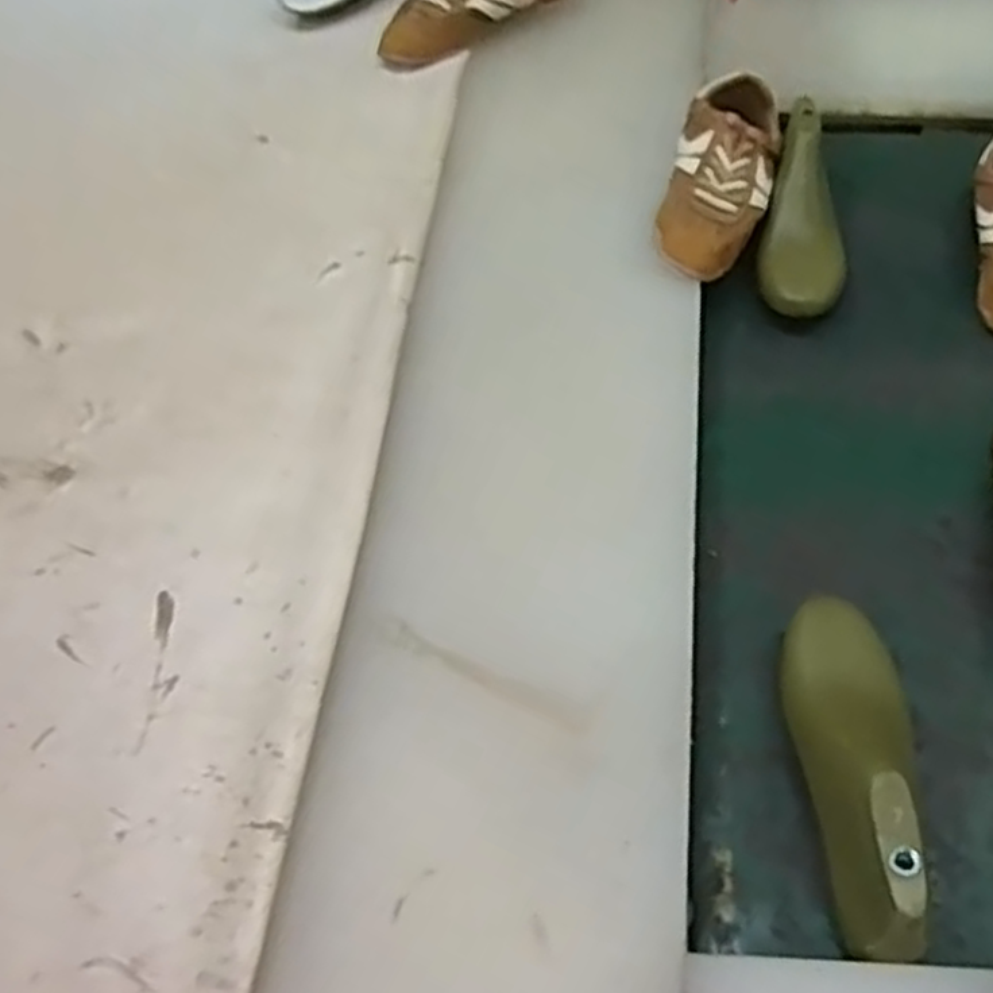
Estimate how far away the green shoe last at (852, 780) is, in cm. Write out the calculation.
Opposite edges: (815, 596), (907, 964)
Physical size ≈ 23.3 cm
Apparent size = √((907 - 815)² + (964 - 596)²) = 379 px
Focal length ≈ 1010 px
Depth = focal length · physical size / apparent size = 1010 · 23.3 / 379 = 62.1 cm
